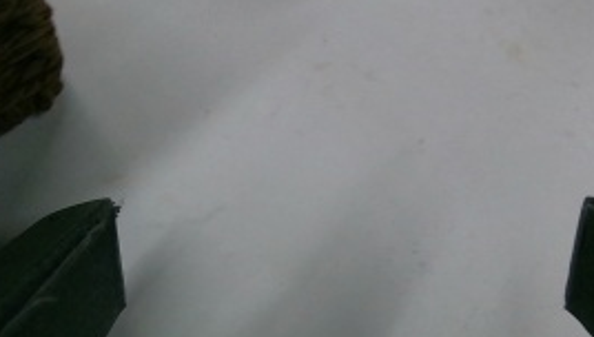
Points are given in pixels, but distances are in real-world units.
Question: How long would a straight line from pixel 375,34 to pixel 530,207 be?
Answer: I get 7.6 cm.

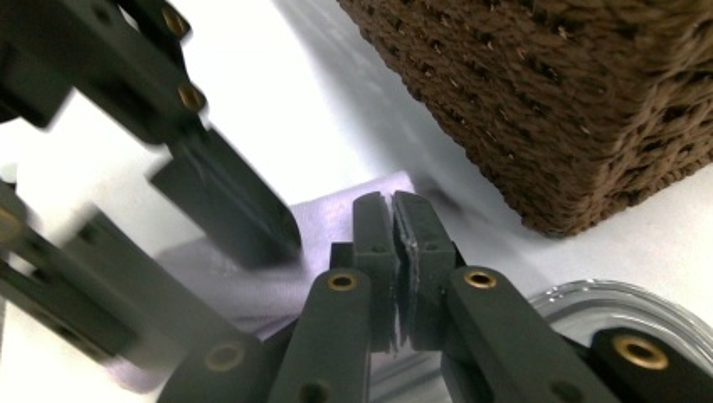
Question: How long would a straight line from pixel 414,69 to pixel 680,311 be?
Answer: I get 11.9 cm.

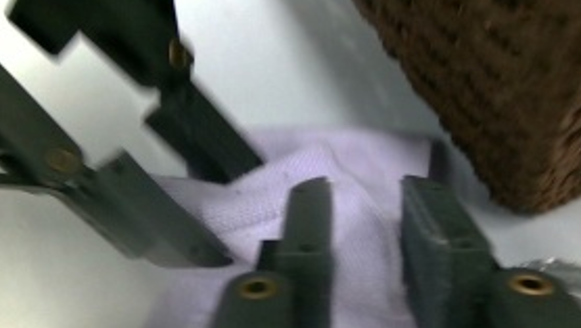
Question: How long would a straight line from pixel 498,82 to pixel 364,186 be?
Answer: I get 4.5 cm.

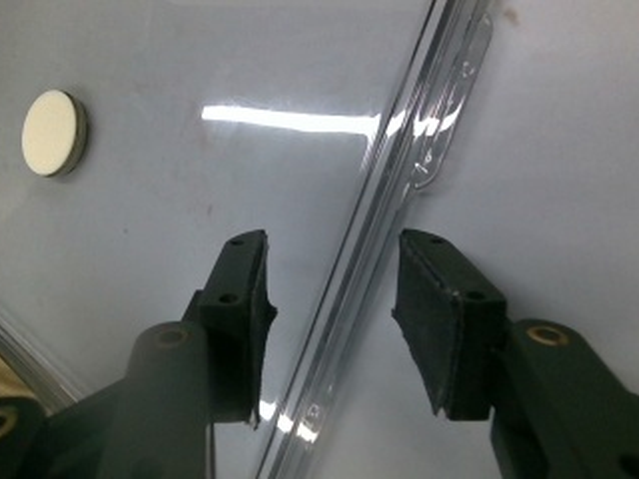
Question: How long would a straight line from pixel 384,402 to pixel 310,408 be?
Answer: I get 2.2 cm.

